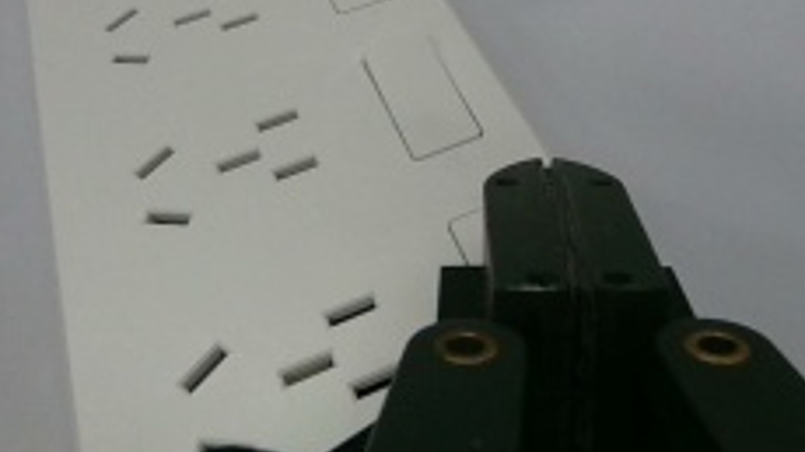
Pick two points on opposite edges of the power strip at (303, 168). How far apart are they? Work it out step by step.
Real size ≈ 8.7 cm
Edge pixels: (49, 200), (532, 140)
Apparent size = √((532 - 49)² + (200 - 140)²) = 487 px
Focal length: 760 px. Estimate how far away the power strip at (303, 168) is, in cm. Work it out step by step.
Distance = focal length × real size / apparent size = 760 × 8.7 / 487 = 13.6 cm
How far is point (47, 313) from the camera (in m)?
0.147
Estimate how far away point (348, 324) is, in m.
0.115
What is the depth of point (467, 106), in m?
0.141
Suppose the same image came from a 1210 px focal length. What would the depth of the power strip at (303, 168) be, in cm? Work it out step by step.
Distance = focal length × real size / apparent size = 1210 × 8.7 / 487 = 21.6 cm
